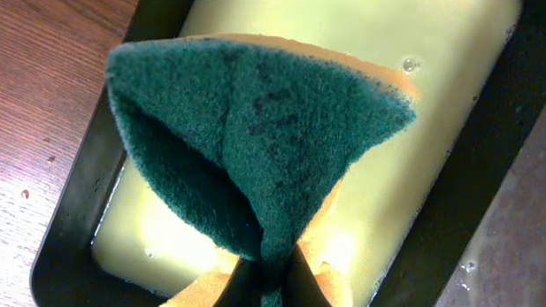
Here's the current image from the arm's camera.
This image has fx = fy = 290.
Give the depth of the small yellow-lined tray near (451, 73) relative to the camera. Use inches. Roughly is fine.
Around 7 inches
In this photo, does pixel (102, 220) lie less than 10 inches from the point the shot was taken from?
Yes
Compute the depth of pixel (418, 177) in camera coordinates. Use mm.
Around 176 millimetres
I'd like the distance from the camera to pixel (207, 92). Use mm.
Around 75 millimetres
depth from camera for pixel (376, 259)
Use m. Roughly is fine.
Around 0.18 metres
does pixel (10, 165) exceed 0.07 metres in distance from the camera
Yes
